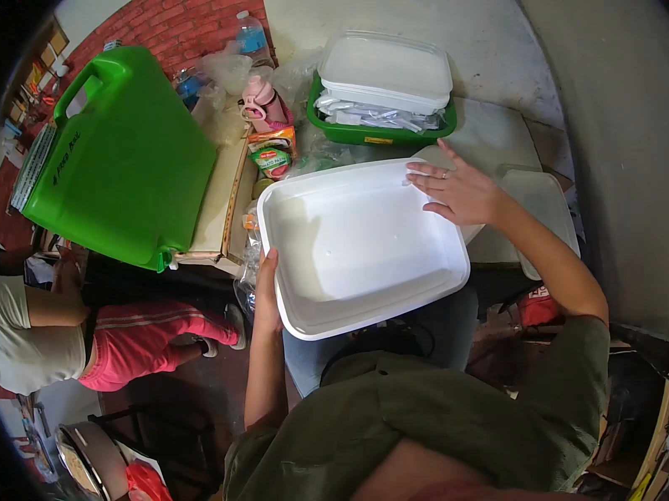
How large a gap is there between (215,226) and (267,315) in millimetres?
291

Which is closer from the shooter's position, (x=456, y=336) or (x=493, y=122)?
(x=456, y=336)

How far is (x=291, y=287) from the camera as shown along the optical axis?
0.401m

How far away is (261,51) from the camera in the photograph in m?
0.546

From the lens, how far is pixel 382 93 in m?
0.495

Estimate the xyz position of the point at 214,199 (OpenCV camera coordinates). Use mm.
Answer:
(-280, -118, 542)

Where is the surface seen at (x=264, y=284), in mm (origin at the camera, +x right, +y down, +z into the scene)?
(-95, 45, 334)

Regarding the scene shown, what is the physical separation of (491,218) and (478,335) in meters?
1.193

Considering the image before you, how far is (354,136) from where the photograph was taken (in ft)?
2.043

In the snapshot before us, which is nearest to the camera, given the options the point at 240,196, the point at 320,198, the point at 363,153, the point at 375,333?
the point at 320,198

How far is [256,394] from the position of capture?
348 mm

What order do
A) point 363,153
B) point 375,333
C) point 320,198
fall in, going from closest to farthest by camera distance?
point 320,198 → point 375,333 → point 363,153

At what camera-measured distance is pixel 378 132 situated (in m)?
0.579

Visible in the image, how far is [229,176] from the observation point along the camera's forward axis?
1.811 ft

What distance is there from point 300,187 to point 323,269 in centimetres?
13.7

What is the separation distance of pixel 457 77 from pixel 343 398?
0.922m

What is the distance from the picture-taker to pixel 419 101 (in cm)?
49.2

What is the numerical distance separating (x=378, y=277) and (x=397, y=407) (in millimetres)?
222

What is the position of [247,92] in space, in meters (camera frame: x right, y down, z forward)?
(-0.195, -0.339, 0.454)

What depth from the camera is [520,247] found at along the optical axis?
291mm

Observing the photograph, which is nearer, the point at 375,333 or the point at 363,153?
the point at 375,333

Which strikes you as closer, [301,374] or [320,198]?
[320,198]

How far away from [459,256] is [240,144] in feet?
1.815
